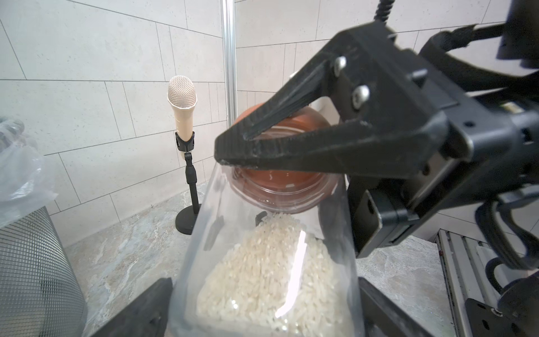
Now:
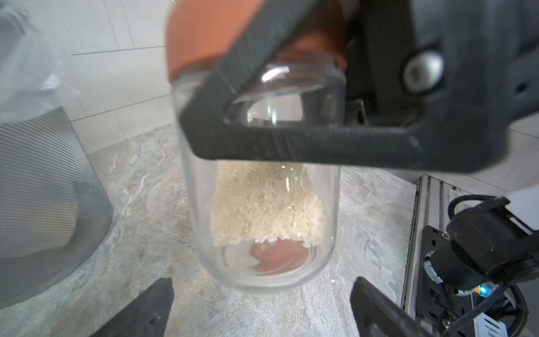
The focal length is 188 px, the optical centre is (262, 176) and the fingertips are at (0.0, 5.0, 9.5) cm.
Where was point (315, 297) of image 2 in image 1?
out of view
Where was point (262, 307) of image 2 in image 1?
out of view
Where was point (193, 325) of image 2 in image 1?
out of view
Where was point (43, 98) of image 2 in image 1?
[11, 208]
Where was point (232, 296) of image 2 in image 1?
out of view
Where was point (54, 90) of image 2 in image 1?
[24, 198]
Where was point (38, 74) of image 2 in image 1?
[14, 183]
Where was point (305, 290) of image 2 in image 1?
out of view
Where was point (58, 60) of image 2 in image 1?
[38, 168]
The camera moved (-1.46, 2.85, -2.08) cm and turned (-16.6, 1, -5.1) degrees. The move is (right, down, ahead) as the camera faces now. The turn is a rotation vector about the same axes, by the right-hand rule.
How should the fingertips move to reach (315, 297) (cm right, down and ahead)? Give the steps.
In image 1: out of view, so can't triangulate
Depth ≈ 29.1 cm
Right of the camera ≈ 8.3 cm
Down from the camera ≈ 17.5 cm
Offset = (right, down, depth) − fingertips = (8.3, 17.5, 29.1) − (0.0, 5.0, 9.5) = (8.3, 12.5, 19.6) cm
Would the fingertips close on that exact spot? no
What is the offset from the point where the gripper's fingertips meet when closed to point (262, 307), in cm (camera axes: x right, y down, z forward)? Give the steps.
In image 1: out of view, so can't triangulate
Depth ≈ 27.4 cm
Right of the camera ≈ 0.0 cm
Down from the camera ≈ 17.8 cm
Offset = (right, down, depth) − fingertips = (0.0, 17.8, 27.4) − (0.0, 5.0, 9.5) = (0.0, 12.8, 17.9) cm
Would the fingertips close on that exact spot? no
